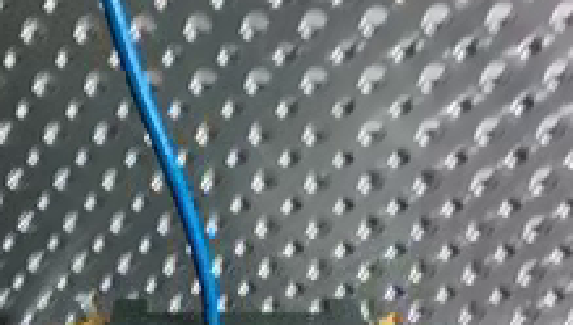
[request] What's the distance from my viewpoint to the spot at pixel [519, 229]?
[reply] 301 mm from the camera.
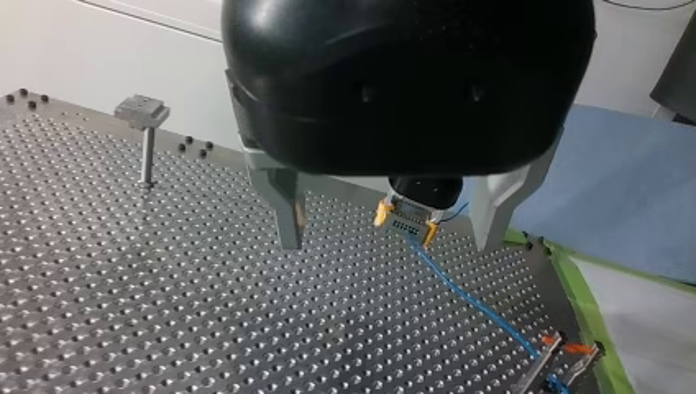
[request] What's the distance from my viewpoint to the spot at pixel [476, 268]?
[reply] 662 mm from the camera.
